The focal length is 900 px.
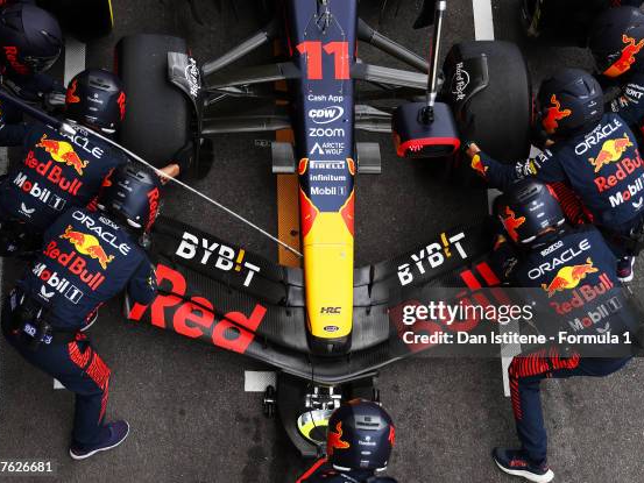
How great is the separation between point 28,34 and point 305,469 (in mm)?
3264

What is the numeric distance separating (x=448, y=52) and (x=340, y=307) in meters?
2.21

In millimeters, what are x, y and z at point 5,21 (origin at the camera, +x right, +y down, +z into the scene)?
(-1978, -1374, 5643)

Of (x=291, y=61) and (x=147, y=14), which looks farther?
(x=147, y=14)

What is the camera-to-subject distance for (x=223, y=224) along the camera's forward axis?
6545 millimetres

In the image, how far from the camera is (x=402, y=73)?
20.4 feet

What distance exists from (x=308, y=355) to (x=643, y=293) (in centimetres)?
272

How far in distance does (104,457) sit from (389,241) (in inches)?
97.9

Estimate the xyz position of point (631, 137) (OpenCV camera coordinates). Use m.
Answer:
(2.02, -0.67, 5.87)

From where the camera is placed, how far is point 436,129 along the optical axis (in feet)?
19.4

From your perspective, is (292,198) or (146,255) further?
(292,198)

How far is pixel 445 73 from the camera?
647cm

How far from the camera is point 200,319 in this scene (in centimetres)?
574

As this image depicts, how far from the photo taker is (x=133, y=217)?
5.03 m

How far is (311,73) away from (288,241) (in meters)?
1.26

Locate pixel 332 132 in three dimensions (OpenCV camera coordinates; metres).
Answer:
(0.07, -0.71, 5.84)

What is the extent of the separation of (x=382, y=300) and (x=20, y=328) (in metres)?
2.24

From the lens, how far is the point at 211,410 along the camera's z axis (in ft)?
19.7

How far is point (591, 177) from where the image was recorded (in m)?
5.79

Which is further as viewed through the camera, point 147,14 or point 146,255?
point 147,14

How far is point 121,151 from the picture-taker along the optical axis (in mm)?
5703
